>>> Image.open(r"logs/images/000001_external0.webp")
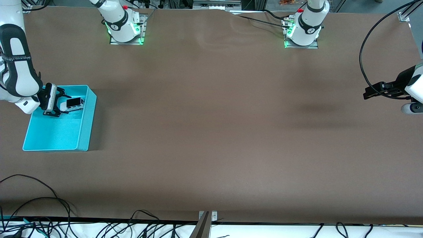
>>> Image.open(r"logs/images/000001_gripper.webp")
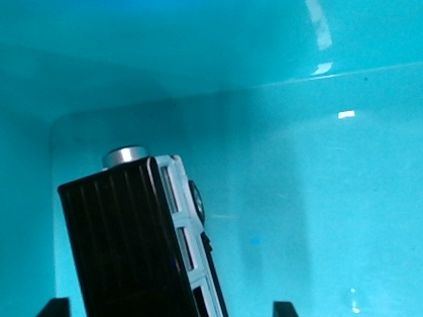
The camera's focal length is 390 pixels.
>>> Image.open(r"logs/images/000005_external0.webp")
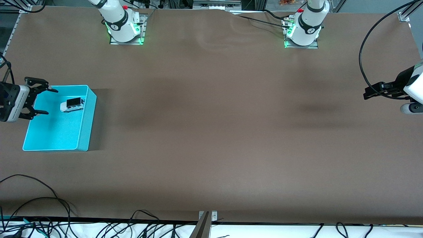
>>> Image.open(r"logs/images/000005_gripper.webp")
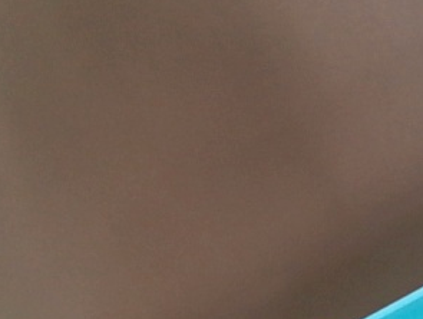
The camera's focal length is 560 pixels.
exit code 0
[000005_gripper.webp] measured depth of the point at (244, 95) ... 0.477 metres.
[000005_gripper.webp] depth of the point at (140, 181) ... 0.513 metres.
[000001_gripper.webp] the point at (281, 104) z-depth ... 0.202 metres.
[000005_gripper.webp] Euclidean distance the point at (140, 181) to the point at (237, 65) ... 0.136 metres.
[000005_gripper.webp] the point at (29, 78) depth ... 0.586 metres.
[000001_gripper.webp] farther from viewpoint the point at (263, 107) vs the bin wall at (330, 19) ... The point at (263, 107).
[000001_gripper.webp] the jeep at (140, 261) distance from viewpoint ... 0.149 metres.
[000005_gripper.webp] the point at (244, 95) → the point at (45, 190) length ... 0.224 metres.
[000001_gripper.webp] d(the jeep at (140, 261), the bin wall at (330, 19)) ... 0.119 metres.
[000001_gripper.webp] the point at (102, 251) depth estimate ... 0.151 metres.
